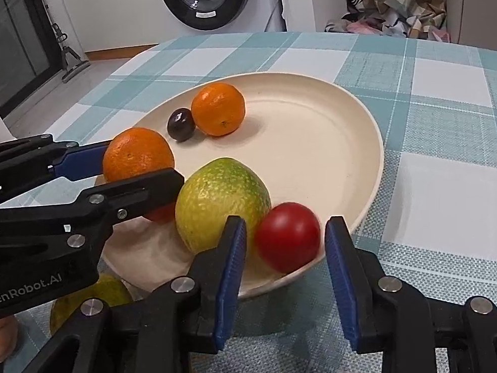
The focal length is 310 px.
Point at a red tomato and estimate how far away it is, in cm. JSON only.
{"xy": [287, 243], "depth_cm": 11.3}
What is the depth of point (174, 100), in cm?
25.6
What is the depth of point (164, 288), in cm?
7.2
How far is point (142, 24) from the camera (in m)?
1.535
